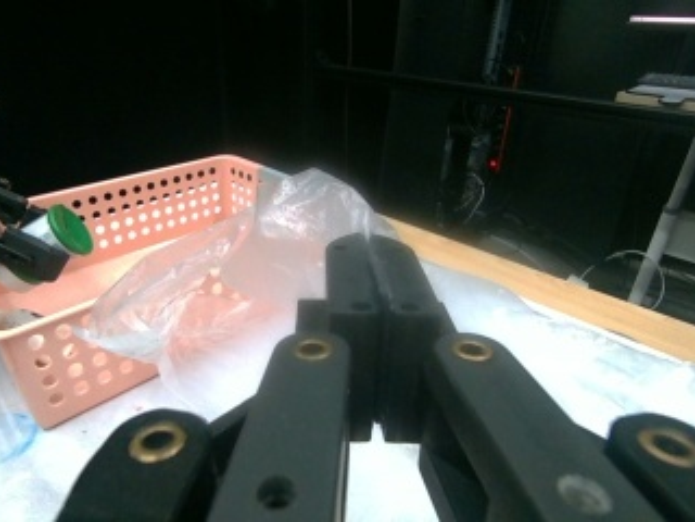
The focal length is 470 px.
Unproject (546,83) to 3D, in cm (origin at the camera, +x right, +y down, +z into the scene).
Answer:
(76.3, -68.2, 184.5)

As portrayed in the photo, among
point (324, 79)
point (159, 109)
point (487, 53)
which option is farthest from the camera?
point (487, 53)

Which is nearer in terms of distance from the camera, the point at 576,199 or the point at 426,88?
the point at 426,88

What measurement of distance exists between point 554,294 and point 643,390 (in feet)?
0.548

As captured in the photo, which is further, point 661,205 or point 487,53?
point 487,53

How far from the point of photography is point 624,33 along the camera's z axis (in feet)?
5.318

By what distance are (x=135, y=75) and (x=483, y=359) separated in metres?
1.327

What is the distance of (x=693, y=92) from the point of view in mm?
1066

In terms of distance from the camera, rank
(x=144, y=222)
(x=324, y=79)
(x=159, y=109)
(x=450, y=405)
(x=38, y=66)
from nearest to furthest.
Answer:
(x=450, y=405) → (x=144, y=222) → (x=38, y=66) → (x=159, y=109) → (x=324, y=79)

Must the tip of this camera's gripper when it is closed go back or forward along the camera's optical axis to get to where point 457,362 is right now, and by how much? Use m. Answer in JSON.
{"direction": "back", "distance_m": 0.042}

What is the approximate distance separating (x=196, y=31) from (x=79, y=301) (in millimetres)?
1109

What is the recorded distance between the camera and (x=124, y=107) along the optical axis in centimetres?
117.4

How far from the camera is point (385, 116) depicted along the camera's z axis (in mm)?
1611

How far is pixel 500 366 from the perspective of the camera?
6.9 centimetres

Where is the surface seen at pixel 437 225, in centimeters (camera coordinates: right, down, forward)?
(35.7, -14.3, 190.3)

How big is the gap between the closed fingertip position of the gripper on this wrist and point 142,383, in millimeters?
275

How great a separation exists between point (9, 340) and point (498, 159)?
197.8cm

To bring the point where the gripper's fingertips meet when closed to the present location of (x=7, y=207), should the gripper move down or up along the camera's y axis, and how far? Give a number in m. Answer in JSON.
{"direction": "up", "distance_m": 0.043}

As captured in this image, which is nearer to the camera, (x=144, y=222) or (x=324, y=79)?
(x=144, y=222)

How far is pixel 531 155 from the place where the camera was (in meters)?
1.906

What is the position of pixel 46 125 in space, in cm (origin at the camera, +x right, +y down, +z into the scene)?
(-67.8, -30.6, 102.9)

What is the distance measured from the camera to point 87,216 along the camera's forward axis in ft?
1.469

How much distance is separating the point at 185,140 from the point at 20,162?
45.1cm

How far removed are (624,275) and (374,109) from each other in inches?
40.39

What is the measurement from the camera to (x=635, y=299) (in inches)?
60.50

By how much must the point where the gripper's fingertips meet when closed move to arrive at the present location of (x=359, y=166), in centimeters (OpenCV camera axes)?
(3.7, -34.4, 158.2)

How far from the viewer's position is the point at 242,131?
4.957 feet
